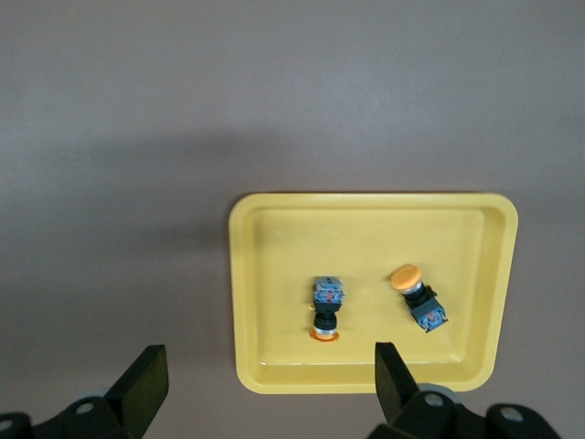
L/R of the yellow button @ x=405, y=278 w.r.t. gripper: right
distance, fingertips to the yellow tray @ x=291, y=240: 27.4 centimeters
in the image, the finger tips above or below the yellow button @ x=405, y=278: below
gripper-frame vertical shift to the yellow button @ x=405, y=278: 3.9 centimeters down
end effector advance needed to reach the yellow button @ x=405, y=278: 25.4 centimeters
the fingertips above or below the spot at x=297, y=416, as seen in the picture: above
